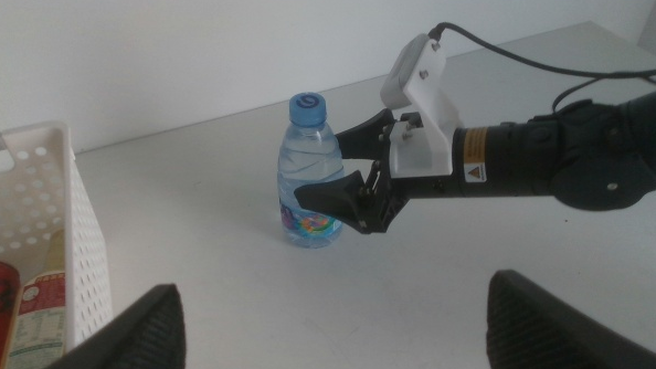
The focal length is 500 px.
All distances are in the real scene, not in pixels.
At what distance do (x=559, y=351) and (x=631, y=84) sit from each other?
2.333ft

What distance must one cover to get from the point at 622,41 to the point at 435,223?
1.594ft

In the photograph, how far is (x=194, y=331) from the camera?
43.7 centimetres

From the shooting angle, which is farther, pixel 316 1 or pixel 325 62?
pixel 325 62

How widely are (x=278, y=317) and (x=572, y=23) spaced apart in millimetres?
697

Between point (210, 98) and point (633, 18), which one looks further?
point (633, 18)

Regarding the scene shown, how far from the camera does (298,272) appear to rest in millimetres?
479

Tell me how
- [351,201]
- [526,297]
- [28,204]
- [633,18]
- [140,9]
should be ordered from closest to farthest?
[526,297] < [351,201] < [28,204] < [140,9] < [633,18]

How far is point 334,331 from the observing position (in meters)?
0.432

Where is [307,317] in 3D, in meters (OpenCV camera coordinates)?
(-0.018, 0.118, 0.443)

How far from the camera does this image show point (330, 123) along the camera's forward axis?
64.8cm

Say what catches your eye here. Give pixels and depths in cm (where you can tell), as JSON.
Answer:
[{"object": "water bottle", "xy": [308, 168]}, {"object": "yellow tea bottle", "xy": [44, 307], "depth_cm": 36.9}]

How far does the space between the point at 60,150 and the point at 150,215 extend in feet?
0.413

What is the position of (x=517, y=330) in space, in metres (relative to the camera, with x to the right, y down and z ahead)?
(0.039, 0.030, 0.104)

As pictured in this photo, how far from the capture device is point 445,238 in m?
0.500

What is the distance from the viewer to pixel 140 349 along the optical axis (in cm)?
9.3

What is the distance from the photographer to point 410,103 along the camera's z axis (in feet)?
1.143

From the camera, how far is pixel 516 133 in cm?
34.7
